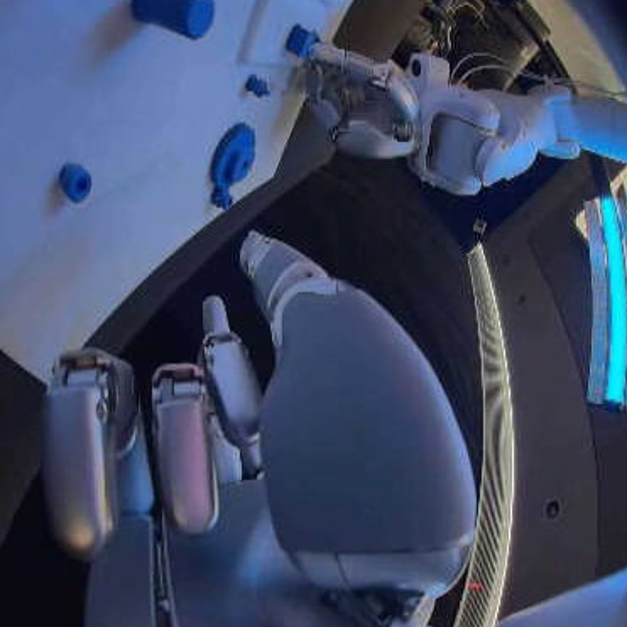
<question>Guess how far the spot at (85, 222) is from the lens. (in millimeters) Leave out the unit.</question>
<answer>92</answer>
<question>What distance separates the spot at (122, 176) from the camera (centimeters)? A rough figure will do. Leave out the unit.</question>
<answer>10</answer>
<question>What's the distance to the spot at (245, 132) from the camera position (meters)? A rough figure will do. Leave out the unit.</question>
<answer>0.20</answer>
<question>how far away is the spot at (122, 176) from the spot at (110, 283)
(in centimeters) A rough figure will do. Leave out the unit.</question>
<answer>8</answer>
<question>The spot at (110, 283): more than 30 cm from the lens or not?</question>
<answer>no</answer>
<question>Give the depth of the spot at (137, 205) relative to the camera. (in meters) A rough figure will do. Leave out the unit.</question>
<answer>0.13</answer>
